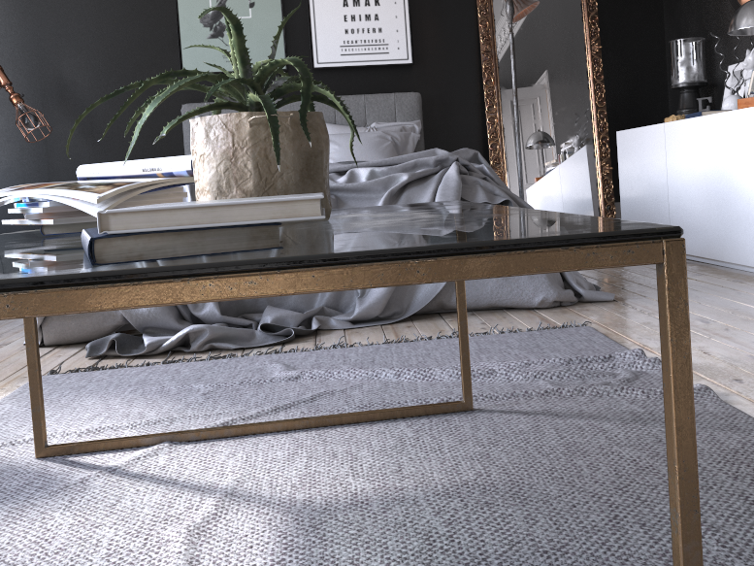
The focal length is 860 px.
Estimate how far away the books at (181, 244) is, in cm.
100.3
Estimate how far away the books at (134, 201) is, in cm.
174.3
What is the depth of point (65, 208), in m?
1.720
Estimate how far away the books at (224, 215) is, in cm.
100.9
